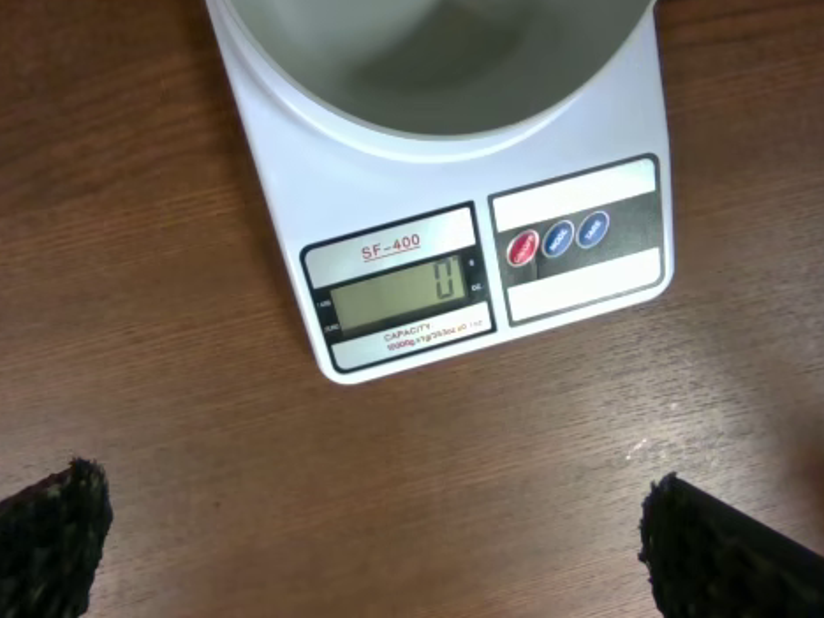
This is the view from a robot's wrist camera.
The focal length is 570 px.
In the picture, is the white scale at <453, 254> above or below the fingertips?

In the picture, the white scale at <453, 254> is above the fingertips.

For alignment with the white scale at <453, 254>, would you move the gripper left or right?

Easy: right.

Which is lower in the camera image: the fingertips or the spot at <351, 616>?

In the camera image, the spot at <351, 616> appears lower than the fingertips.

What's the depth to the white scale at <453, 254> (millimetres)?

Close to 222 mm.

